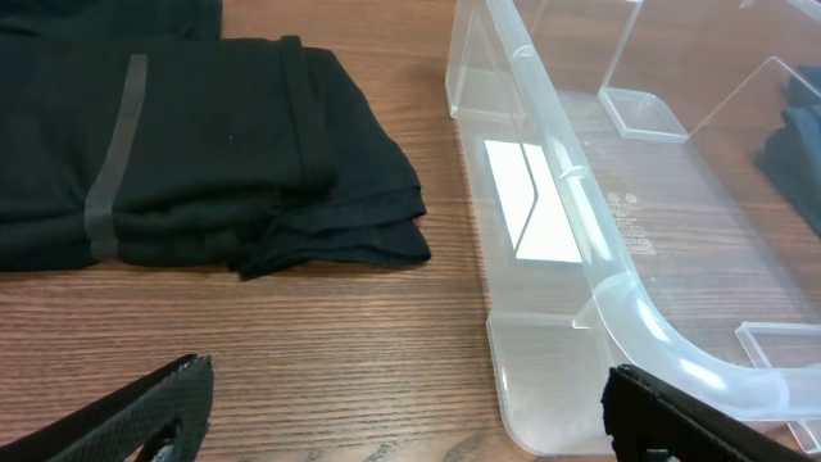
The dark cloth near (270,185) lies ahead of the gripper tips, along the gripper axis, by 14.0 centimeters.
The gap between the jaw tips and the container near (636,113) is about 43.5 centimeters.
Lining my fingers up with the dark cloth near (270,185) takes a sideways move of 7.5 centimeters left.
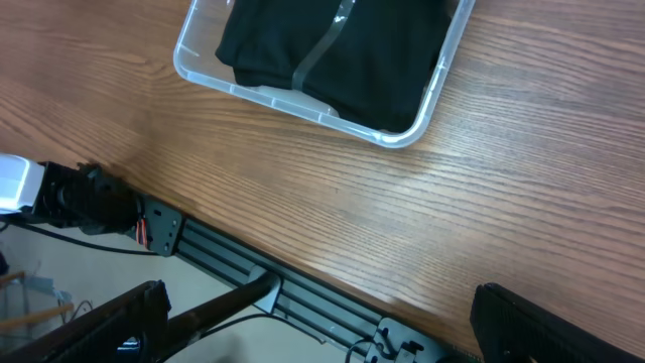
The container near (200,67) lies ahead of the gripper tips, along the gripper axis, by 31.4 centimeters.
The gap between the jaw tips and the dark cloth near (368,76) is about 26.3 centimeters.
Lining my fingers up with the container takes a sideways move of 13.7 centimeters left.
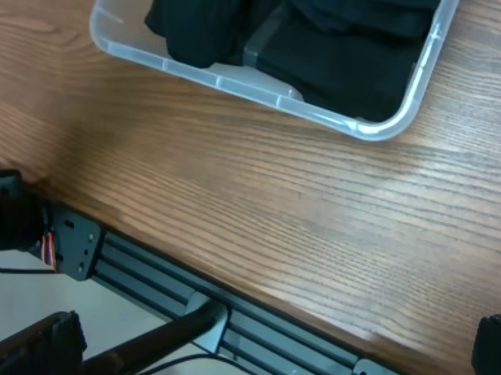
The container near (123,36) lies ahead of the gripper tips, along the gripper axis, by 31.4 centimeters.
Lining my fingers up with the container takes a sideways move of 13.7 centimeters left.
